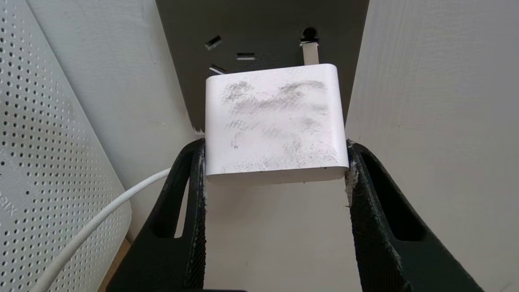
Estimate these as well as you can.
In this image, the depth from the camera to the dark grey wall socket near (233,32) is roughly 13.6 cm.
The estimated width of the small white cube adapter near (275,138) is 5.7 cm.
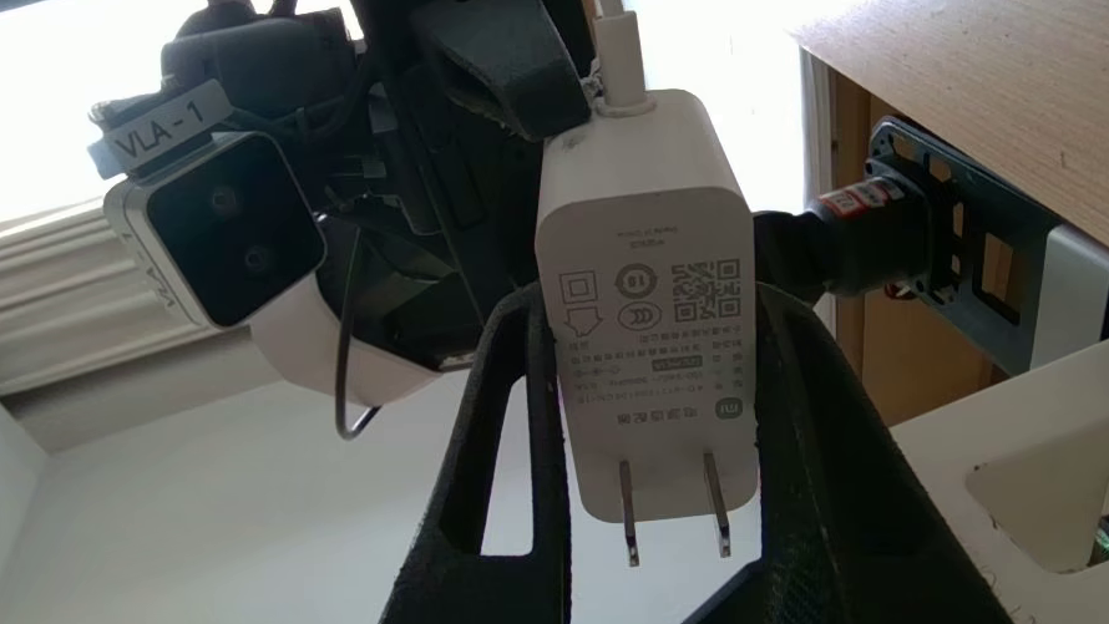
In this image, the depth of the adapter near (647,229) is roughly 11.2 cm.
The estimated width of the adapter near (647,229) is 3.0 cm.
